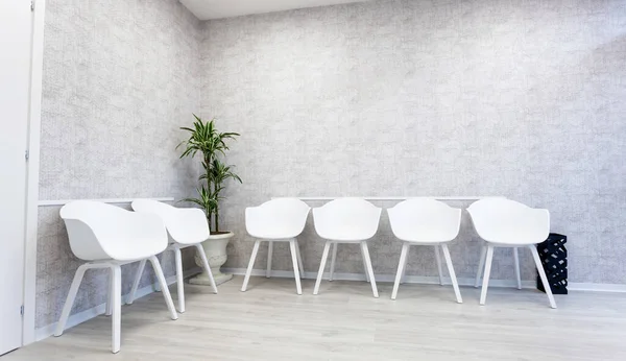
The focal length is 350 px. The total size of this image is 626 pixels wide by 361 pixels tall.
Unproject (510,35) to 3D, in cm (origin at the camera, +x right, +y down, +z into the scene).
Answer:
(188, -138, 329)

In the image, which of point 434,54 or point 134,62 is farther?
point 434,54

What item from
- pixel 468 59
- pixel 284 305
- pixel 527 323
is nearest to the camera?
pixel 527 323

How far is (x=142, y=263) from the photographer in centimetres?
261

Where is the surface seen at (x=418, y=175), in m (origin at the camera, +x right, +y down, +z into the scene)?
(1.04, -0.05, 3.38)

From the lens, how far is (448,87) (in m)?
3.38

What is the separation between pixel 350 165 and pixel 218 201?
1497mm

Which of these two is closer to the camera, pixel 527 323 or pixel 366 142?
pixel 527 323

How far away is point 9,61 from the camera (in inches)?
74.5

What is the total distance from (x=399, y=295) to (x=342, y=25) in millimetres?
2722

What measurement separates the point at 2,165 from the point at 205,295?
1667 millimetres

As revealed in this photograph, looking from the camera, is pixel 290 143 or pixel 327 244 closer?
pixel 327 244

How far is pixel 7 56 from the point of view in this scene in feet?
6.17

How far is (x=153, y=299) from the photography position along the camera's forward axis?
9.15ft

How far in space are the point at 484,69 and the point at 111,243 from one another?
11.4ft

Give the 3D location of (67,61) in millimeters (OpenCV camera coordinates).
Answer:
(-1607, -781, 2258)

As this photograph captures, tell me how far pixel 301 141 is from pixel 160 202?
59.6 inches

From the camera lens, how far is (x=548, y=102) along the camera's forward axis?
126 inches

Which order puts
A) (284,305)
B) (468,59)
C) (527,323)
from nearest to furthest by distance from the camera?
(527,323)
(284,305)
(468,59)

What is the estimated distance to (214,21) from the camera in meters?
3.95

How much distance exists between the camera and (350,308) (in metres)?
2.55

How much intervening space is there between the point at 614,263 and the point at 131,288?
161 inches

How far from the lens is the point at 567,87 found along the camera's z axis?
3170 millimetres
